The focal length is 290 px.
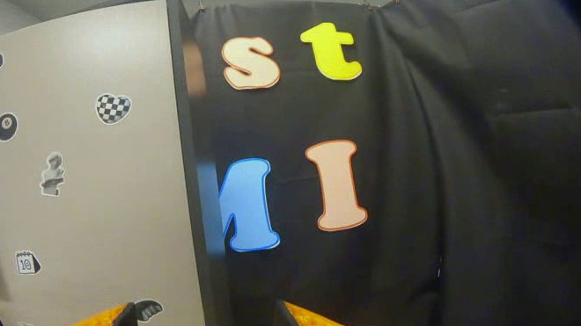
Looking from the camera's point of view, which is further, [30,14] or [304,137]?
[30,14]

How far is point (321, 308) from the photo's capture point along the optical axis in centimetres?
87.1

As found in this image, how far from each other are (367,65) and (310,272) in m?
0.850

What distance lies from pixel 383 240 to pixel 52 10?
2.980 meters

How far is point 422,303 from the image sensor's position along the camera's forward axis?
0.756 m

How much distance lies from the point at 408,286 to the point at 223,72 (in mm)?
1039

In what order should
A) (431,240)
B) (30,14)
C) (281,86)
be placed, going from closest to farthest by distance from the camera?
(431,240) → (281,86) → (30,14)

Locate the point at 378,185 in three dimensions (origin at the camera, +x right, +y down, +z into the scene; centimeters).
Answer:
(30.8, 8.0, 93.0)

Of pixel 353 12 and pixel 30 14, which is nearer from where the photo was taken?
pixel 353 12

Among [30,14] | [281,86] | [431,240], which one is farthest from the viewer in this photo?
[30,14]

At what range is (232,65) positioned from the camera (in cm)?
93.0

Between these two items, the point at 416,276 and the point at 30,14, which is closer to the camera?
the point at 416,276

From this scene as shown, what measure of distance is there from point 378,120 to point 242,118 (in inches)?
18.58

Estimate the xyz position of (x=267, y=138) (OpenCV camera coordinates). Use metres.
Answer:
(-0.075, -0.092, 0.927)

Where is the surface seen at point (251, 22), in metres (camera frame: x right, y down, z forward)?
(-0.107, -0.627, 0.972)

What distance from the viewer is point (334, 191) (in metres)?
0.918

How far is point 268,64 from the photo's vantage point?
3.151 ft

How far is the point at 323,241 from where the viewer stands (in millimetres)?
901

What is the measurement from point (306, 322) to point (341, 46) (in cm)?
106.3

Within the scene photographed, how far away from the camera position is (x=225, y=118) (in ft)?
2.975

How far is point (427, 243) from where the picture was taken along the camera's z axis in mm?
797

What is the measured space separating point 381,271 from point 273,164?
0.557 m

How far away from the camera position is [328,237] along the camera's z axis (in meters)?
0.905
